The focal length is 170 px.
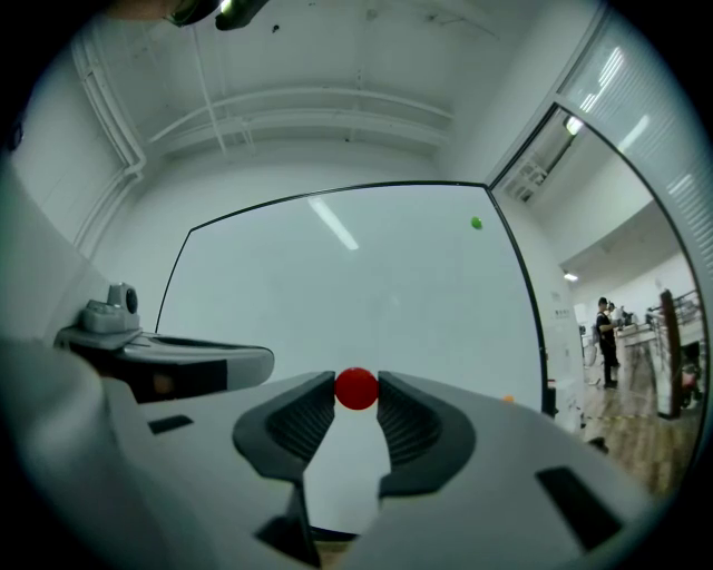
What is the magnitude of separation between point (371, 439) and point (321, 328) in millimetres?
226

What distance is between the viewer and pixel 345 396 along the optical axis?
98mm

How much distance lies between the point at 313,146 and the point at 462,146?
1.530 m

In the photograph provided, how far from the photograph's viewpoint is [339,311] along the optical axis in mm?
329

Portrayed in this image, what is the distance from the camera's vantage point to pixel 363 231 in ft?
1.283

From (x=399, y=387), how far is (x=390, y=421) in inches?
1.08

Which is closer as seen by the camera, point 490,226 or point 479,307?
point 479,307

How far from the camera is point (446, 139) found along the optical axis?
54.82 inches

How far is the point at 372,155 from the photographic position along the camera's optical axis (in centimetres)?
155.0

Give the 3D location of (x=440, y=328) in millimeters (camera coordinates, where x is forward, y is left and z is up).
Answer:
(288, -152, -79)

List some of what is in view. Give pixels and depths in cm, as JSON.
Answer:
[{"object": "whiteboard", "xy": [367, 291], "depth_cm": 33.6}, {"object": "green magnet", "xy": [476, 222], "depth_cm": 35.1}, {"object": "small red round magnet", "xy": [358, 387], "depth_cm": 9.9}]

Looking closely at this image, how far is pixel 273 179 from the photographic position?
122.8 cm

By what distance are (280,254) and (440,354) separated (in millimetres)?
425

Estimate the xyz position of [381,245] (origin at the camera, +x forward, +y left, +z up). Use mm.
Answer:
(370, -52, 92)

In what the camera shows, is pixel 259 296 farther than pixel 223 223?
No

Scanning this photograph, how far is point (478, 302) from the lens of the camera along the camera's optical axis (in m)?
0.292

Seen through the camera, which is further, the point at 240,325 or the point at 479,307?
the point at 240,325

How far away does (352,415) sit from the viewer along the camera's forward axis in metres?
0.255
